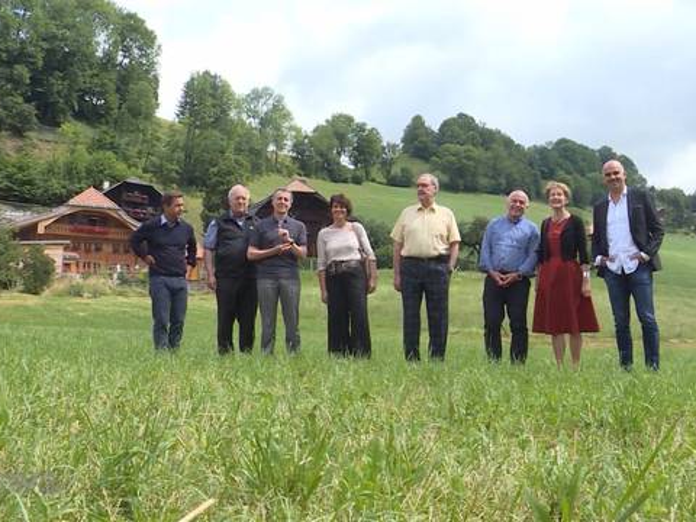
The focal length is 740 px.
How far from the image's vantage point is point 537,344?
24.7 metres

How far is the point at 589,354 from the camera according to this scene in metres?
12.3

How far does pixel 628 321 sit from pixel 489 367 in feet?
6.49

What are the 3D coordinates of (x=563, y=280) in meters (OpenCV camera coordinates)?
(2.27, 0.21, 7.71)

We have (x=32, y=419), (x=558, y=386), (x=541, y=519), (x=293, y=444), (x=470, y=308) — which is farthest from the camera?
(x=470, y=308)

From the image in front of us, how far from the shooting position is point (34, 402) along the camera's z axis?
11.1ft

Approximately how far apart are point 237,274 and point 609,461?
21.2 ft

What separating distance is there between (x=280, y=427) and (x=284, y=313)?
566 centimetres

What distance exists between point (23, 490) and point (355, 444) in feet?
3.62

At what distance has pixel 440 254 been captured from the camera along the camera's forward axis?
26.4ft

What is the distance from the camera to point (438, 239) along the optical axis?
26.4 feet

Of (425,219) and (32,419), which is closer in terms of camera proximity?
(32,419)

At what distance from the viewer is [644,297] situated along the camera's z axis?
7192mm

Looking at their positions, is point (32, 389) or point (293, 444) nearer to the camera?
point (293, 444)

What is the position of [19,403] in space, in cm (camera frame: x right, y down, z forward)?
(-145, 63, 331)

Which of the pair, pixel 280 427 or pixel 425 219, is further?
pixel 425 219

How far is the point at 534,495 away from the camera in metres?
1.99

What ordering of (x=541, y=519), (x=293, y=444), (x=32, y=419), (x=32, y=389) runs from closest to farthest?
(x=541, y=519) < (x=293, y=444) < (x=32, y=419) < (x=32, y=389)

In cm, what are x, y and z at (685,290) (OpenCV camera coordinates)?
(2470, 218, 5337)

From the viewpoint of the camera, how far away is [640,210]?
23.8 ft

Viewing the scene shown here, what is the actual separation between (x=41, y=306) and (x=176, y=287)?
30.4 m

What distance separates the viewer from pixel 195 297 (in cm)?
4988

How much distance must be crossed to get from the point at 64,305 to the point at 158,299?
31.2m
